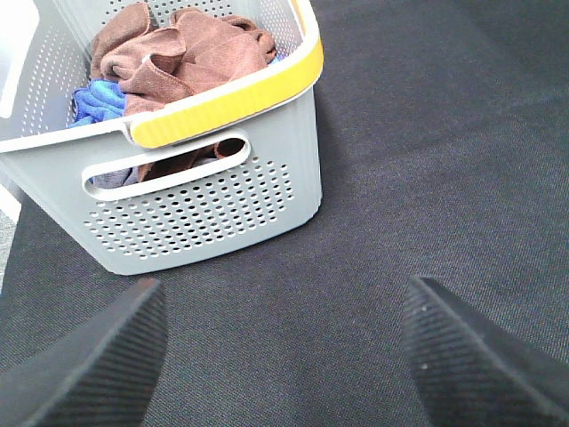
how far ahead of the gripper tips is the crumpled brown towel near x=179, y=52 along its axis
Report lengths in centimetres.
40.1 cm
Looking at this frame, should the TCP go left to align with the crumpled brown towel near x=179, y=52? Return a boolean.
true
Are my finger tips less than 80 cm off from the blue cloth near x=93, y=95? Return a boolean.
true
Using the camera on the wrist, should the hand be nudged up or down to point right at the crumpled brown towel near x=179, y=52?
up
